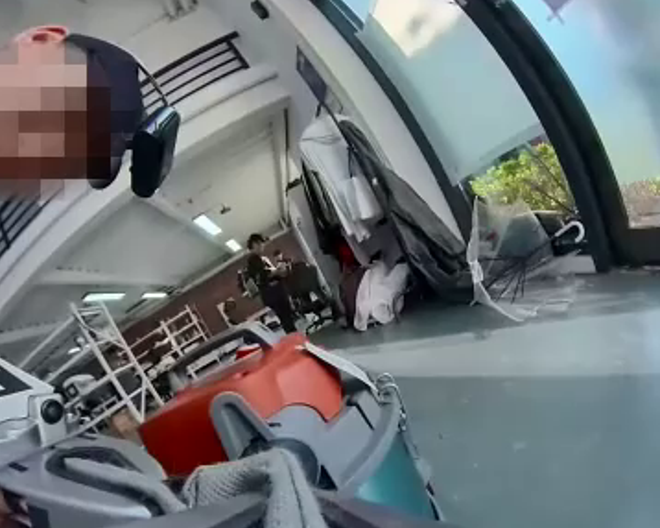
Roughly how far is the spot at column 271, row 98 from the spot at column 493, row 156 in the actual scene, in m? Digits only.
2.188
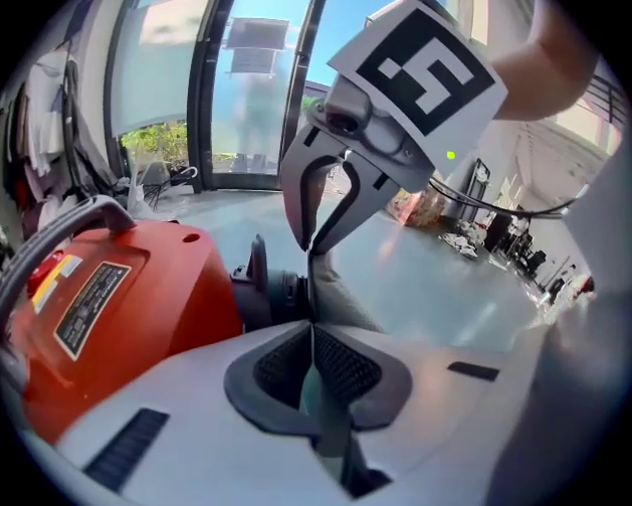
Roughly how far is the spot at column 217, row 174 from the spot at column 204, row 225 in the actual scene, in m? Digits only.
0.601
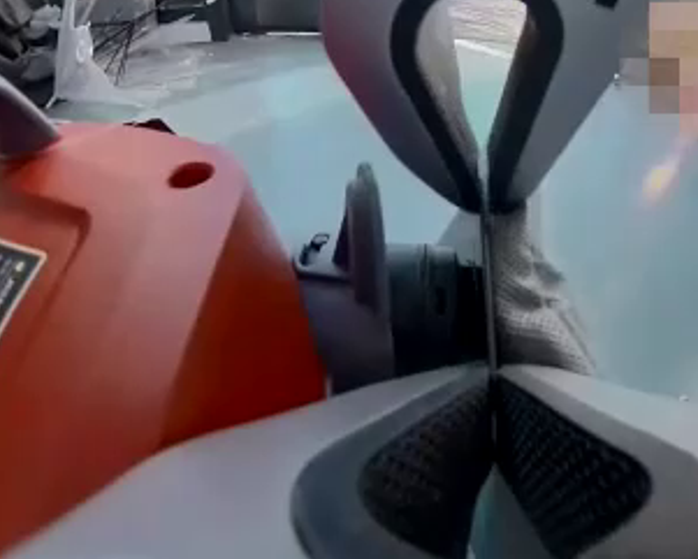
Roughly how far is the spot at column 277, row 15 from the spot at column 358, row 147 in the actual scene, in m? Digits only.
0.777
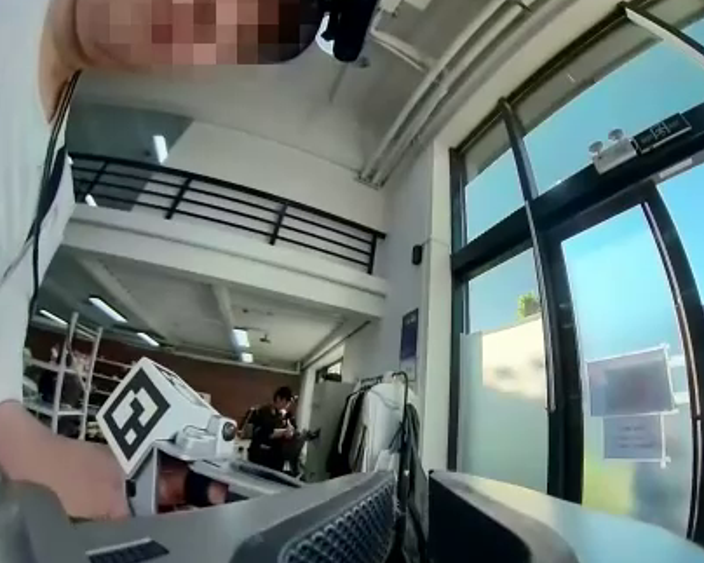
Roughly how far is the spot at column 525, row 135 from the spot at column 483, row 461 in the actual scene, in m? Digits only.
2.734
